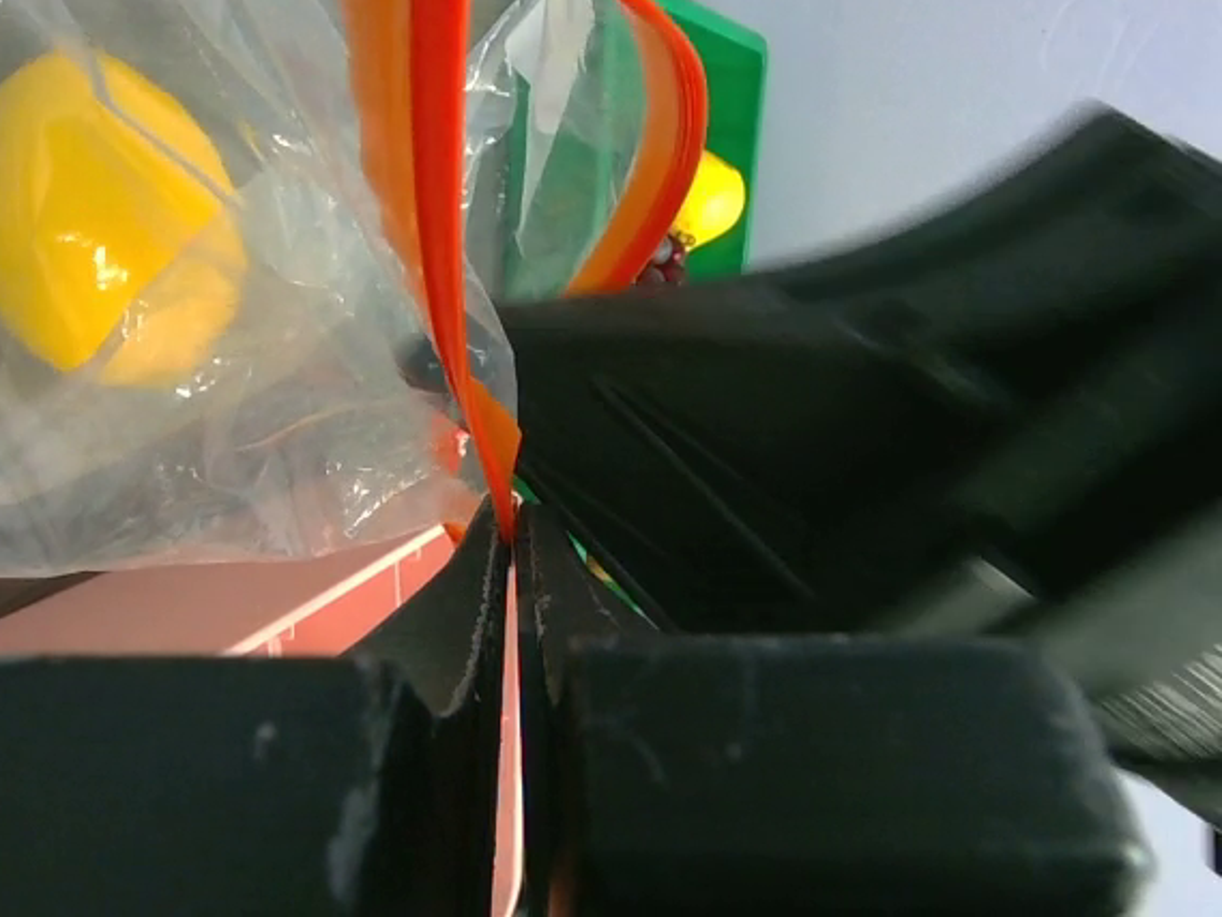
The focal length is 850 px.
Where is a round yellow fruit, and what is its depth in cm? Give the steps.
Pixel: (93, 239)
Edge pixels: (2, 322), (198, 126)
Apparent span = √((198 - 2)² + (322 - 126)²) = 277 px
Real span ≈ 7.8 cm
Distance = focal length · real span / apparent span = 850 · 7.8 / 277 = 23.9 cm
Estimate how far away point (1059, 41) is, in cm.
53.8
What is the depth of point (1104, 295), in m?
0.100
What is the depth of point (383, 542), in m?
0.289
